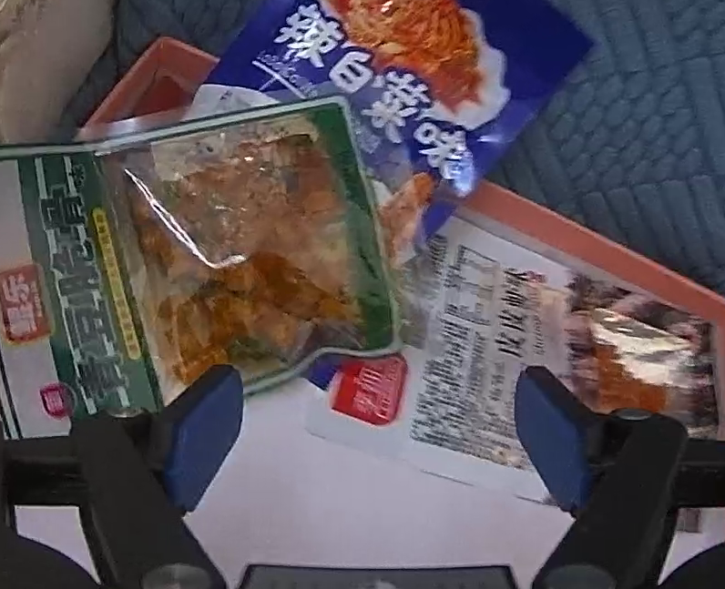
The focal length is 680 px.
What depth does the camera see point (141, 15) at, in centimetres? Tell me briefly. Measured from the camera, point (141, 15) is 24 cm away.
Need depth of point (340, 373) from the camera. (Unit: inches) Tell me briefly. Point (340, 373) appears at a camera distance of 10 in.
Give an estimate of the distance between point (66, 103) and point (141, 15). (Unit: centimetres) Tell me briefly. The estimated distance from point (141, 15) to point (66, 103) is 5 cm.
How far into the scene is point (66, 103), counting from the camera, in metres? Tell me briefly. The z-distance from the camera to point (66, 103) is 0.23 m.
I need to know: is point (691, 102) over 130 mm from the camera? Yes.
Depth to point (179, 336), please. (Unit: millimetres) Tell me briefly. Relative to the camera, point (179, 336) sits at a depth of 219 mm.
